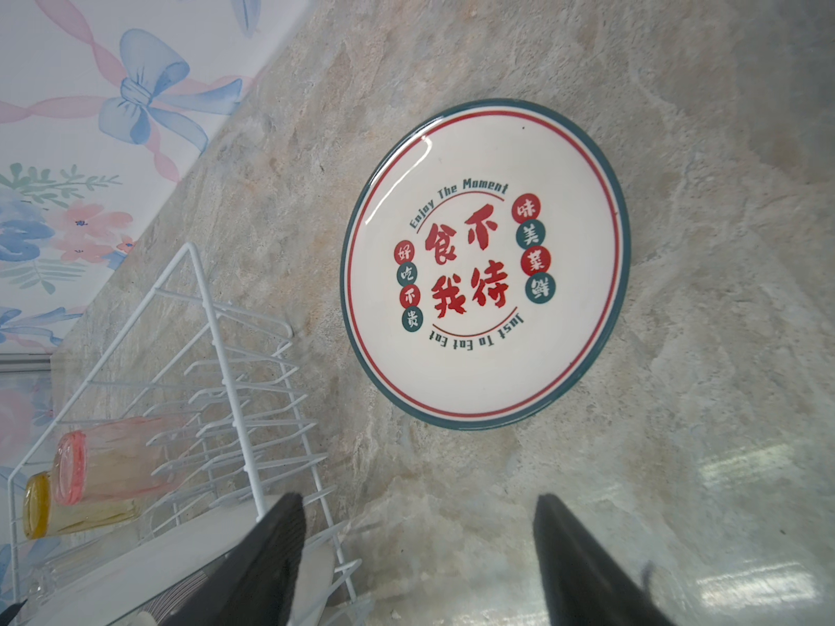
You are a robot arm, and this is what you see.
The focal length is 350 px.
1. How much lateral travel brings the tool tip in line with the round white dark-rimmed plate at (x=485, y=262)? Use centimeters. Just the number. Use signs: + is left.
-4.7
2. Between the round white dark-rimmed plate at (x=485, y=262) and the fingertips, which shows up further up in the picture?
the round white dark-rimmed plate at (x=485, y=262)
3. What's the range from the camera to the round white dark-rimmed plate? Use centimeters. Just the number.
23.7
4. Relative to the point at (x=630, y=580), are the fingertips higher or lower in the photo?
higher
